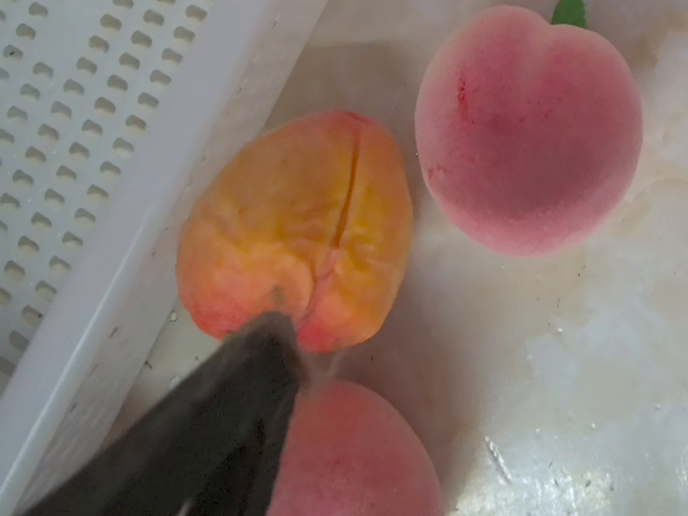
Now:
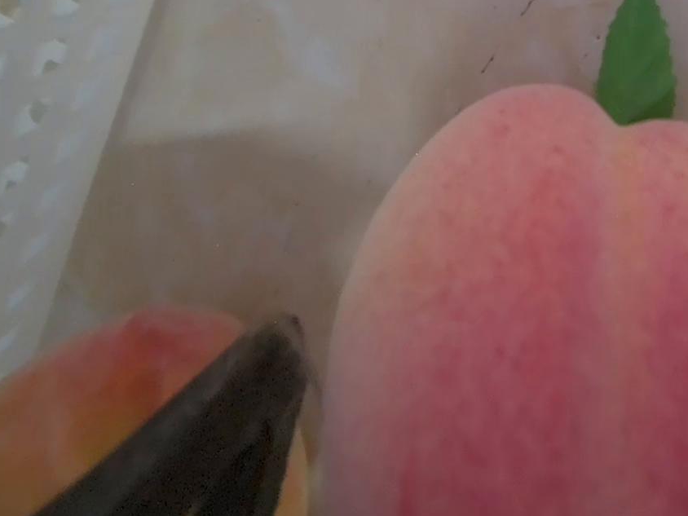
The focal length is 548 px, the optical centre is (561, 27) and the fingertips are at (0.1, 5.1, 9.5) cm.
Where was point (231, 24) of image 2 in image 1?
out of view
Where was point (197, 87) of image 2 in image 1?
[356, 17]
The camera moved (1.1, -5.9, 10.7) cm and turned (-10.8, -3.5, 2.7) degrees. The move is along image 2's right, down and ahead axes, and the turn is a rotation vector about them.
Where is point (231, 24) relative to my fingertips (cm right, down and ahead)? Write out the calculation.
Same point in image 1: out of view, so can't triangulate
Estimated depth ≈ 12.8 cm
Right of the camera = (x - centre x) · depth / focal length = (231 - 561) · 12.8 / 548 = -7.7 cm
Down from the camera = (y - centre y) · depth / focal length = (24 - 27) · 12.8 / 548 = -0.1 cm
From the fingertips = (right, down, depth) - fingertips = (-7.7, -0.1, 12.8) - (0.1, 5.1, 9.5) = (-7.8, -5.2, 3.3) cm
Between the fingers? no
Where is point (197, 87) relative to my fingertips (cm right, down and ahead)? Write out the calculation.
Same point in image 1: (356, 17)
Lens distortion: small
Without the rotation = (356, 17) rotated by (10.8, 3.5, -2.7) degrees = (387, -78)
Parallax in x = 387 - 197 = 190 px
Pixels from centre = 387 - 561 = -174 px
Depth = (focal length · move right - pixels from centre · move ahead) / parallax = (548 · 1.1 - (-174) · 10.7) / 190 = (602.8 - (-1861.8)) / 190 = 2464.6 / 190 = 13.0 cm
Right of the camera = (x - centre x) · depth / focal length = (197 - 561) · 13.0 / 548 = -8.6 cm
Down from the camera = (y - centre y) · depth / focal length = (87 - 27) · 13.0 / 548 = 1.4 cm
From the fingertips = (right, down, depth) - fingertips = (-8.6, 1.4, 13.0) - (0.1, 5.1, 9.5) = (-8.7, -3.7, 3.5) cm
Between the fingers? no
